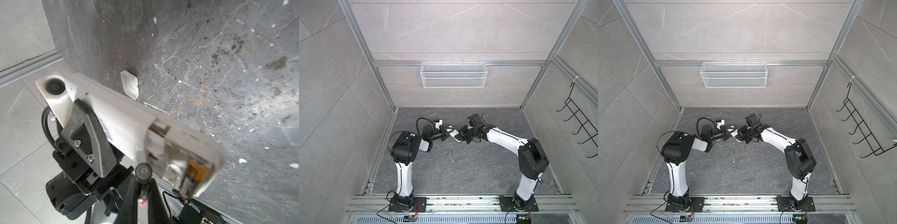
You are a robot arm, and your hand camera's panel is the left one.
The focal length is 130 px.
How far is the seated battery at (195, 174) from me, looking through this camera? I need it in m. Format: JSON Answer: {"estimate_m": 0.059}
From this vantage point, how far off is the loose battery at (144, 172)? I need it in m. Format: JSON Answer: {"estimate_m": 0.079}
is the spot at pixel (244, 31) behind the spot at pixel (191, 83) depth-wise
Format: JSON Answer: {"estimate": false}
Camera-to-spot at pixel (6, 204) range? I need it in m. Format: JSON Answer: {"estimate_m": 0.430}
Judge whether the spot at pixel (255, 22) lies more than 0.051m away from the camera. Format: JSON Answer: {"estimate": true}
